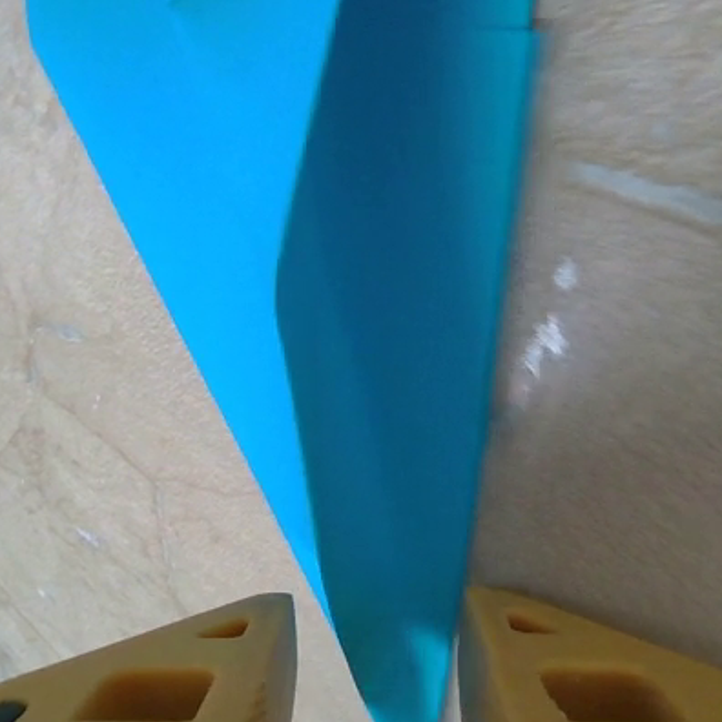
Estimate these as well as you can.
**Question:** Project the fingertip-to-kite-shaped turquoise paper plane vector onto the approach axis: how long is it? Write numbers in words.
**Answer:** Twenty millimetres

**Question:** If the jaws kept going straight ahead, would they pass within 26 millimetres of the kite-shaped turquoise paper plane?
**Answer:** No

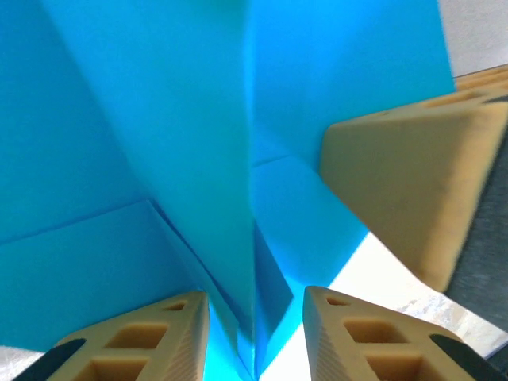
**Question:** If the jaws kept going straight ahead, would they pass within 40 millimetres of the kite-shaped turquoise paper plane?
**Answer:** No

